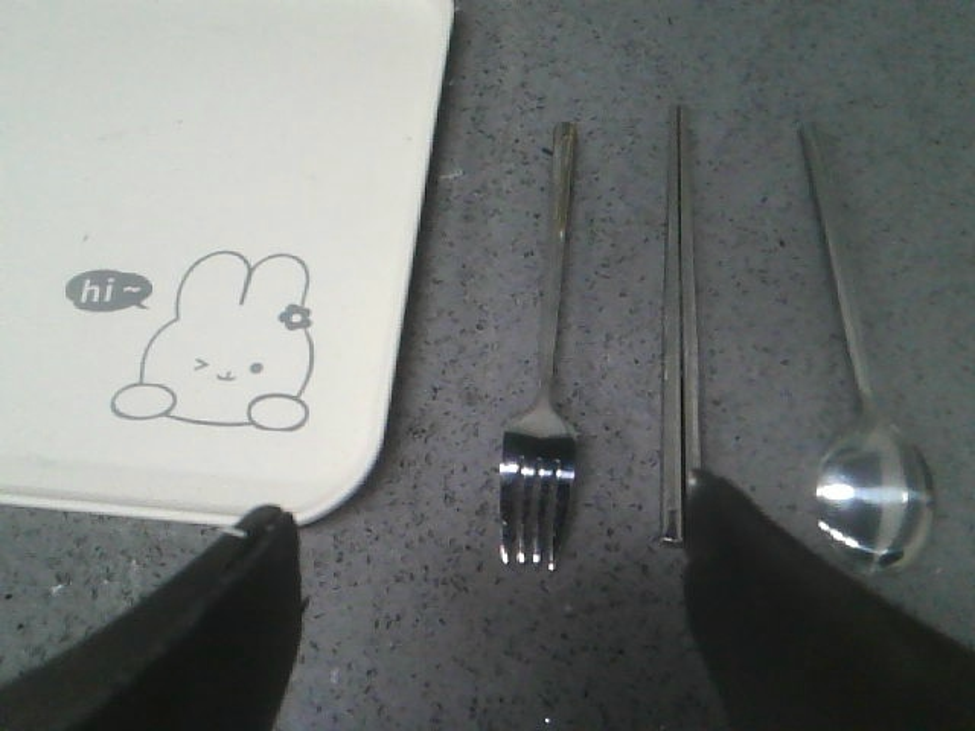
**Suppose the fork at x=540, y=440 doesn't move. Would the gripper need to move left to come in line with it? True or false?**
False

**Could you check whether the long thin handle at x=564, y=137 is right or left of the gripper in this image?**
Right

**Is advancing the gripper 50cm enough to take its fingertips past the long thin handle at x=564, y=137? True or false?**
True

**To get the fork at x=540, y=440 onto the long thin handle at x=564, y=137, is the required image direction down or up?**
Up

